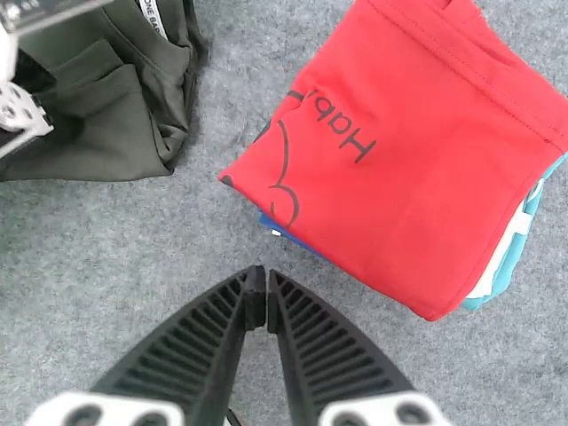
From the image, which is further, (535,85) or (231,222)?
(231,222)

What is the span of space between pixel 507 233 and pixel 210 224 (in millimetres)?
188

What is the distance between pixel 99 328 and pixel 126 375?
20.9 centimetres

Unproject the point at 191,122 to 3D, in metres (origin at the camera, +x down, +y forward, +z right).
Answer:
(-0.063, 0.275, -0.070)

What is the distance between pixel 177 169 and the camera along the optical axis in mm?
273

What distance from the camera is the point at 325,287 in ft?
0.942

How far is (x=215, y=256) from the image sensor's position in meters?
0.276

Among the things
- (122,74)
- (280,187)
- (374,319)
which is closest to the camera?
(280,187)

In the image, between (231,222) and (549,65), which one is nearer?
(231,222)

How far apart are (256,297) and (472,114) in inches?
6.88

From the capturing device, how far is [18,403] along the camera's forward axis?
0.256 metres

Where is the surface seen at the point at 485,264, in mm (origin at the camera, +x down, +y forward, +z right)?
(27, 208, 99)

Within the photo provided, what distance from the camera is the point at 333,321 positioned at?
4.19 inches

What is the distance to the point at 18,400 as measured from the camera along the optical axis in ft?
0.839

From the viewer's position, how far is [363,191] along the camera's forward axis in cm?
22.5

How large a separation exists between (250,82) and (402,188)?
13.3 centimetres

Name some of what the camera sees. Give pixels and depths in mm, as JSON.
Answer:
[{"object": "folded red shirt", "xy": [399, 160], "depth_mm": 229}, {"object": "green shirt", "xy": [98, 115], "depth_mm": 260}, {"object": "teal shirt", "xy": [524, 231], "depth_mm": 222}]

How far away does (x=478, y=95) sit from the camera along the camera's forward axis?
0.229 m
